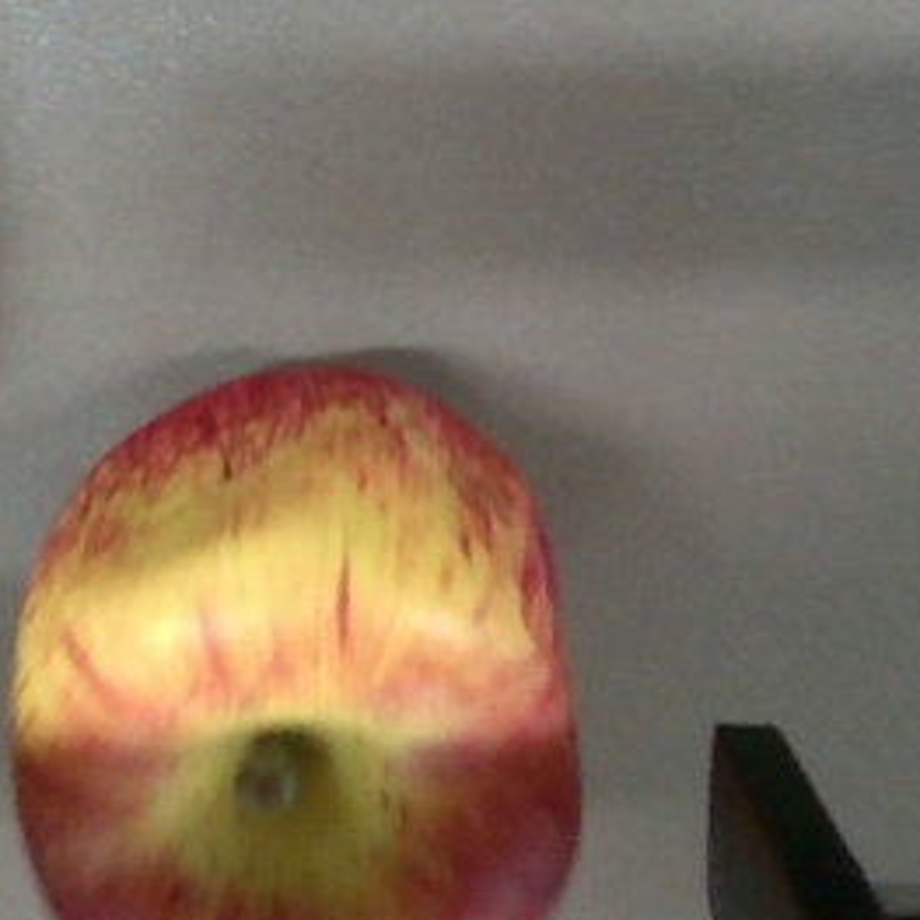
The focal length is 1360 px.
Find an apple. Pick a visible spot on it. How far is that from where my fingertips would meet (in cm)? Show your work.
Where the fingertips would meet: pixel (311, 800), depth ≈ 16.4 cm
Apple: pixel (295, 746), depth ≈ 14.3 cm
Forward = object depth - fingertip depth = 14.3 - 16.4 = -2.1 cm
Right of the fingertips ≈ 0.0 cm
Down from the fingertips ≈ -1.4 cm
Total distance = √(forward² + right² + down²) = √((-2.1)² + 0.0² + (-1.4)²) = 2.5 cm
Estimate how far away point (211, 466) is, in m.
0.151
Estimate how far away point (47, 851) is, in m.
0.141
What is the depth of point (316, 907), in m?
0.141
